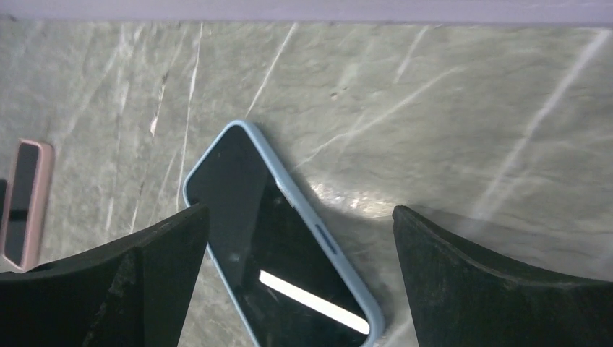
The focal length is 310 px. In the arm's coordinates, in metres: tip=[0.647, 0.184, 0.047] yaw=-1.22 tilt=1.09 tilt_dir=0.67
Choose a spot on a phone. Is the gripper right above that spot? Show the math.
Phone: at (300, 211)
Spot straight below the gripper: (329, 211)
Offset right in the image: about -0.012 m
Offset up in the image: about 0.000 m
Image right, in the arm's axes = (cos(yaw), sin(yaw)) = (cos(-1.22), sin(-1.22)) = (0.344, -0.939)
Image up, in the arm's axes = (-sin(yaw), cos(yaw)) = (0.939, 0.344)
Move = offset right * image right + offset up * image up = -0.012 * (0.344, -0.939) + 0.000 * (0.939, 0.344) = (-0.004, 0.011) m
New position = tip + move = (0.647, 0.184) + (-0.004, 0.011) = (0.643, 0.195) m
Length of the move = sqrt((-0.004)^2 + 0.011^2) = 0.012 m
Lined up (within 0.02 m)? 0.012 < 0.02, so yes
